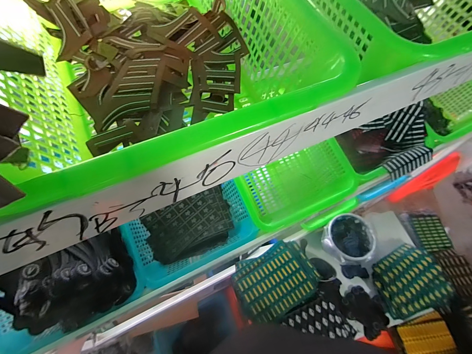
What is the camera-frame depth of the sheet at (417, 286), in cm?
81.6
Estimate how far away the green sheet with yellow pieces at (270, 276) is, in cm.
69.8
